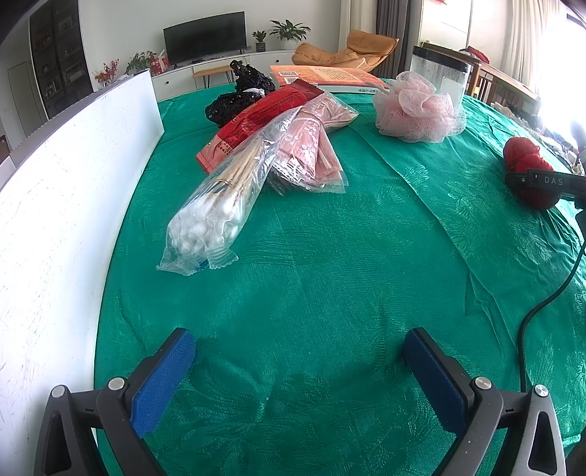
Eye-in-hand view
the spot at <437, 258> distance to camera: 5.4 in
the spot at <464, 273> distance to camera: 5.1 in
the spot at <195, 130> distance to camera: 10.9 in
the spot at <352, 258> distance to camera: 5.5 in
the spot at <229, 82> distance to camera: 85.0 in
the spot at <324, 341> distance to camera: 4.2 in
